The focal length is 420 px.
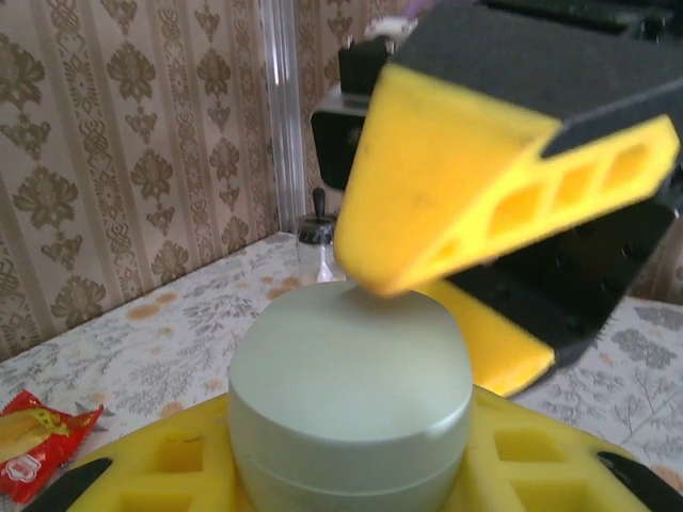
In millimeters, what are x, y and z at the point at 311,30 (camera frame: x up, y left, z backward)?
(392, 59, -716)

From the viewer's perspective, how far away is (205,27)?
621 millimetres

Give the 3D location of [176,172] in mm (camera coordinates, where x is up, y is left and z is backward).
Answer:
(127, 254, -625)

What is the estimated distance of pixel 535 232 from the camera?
0.076 m

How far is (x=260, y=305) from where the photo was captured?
55.6cm

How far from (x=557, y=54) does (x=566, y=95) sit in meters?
0.014

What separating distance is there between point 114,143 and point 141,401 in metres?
0.337

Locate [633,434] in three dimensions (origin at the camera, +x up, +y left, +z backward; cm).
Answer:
(-14.7, -23.7, -33.8)

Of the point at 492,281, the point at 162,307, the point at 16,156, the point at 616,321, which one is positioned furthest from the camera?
the point at 162,307

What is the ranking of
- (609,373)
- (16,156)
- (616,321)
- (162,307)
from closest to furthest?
(609,373) → (16,156) → (616,321) → (162,307)

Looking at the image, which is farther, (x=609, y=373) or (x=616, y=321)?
(x=616, y=321)

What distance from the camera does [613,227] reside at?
0.117 meters

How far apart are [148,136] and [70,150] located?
0.355ft

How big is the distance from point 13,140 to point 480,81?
540mm

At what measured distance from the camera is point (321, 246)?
525mm

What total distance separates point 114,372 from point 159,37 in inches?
17.37

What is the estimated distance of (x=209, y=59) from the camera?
0.640 m

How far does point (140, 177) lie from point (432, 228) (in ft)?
1.968

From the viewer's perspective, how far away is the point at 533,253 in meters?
0.145

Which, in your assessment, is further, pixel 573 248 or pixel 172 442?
pixel 573 248

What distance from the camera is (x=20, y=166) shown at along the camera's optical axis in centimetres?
45.1

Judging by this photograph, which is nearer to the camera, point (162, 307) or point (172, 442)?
point (172, 442)

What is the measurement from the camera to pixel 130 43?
1.738ft
